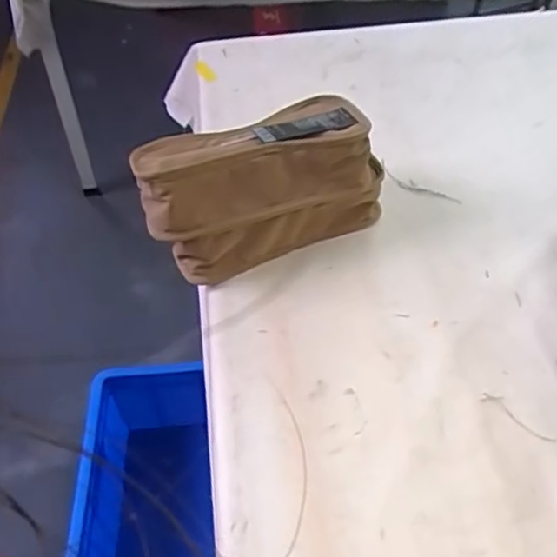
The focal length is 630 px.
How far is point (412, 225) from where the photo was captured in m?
0.57

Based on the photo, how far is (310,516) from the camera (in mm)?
395

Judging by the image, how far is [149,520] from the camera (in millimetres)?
1059

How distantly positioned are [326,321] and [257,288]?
0.07 metres

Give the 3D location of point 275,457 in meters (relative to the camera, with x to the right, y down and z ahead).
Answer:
(-0.002, 0.120, 0.422)

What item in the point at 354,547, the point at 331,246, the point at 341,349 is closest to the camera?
the point at 354,547

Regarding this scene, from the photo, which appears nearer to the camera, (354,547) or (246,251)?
(354,547)

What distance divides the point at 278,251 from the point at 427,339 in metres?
0.14

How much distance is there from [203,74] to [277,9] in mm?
739

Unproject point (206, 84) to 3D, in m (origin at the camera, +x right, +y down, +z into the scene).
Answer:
(-0.089, -0.239, 0.764)

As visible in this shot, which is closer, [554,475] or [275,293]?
[554,475]

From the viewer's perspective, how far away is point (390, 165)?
60.8 cm

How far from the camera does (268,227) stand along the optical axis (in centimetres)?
50.9

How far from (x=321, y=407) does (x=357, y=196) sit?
7.26 inches

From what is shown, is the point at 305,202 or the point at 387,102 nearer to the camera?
the point at 305,202

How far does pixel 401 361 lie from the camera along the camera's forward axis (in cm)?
47.0

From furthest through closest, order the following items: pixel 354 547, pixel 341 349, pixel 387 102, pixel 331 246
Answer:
1. pixel 387 102
2. pixel 331 246
3. pixel 341 349
4. pixel 354 547

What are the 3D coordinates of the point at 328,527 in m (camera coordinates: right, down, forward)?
(0.031, 0.154, 0.392)

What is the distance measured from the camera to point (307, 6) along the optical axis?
54.31 inches

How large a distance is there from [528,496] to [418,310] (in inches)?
6.26

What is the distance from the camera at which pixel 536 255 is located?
1.744ft

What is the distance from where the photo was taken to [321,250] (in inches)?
21.64

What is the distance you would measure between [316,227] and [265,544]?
261 mm
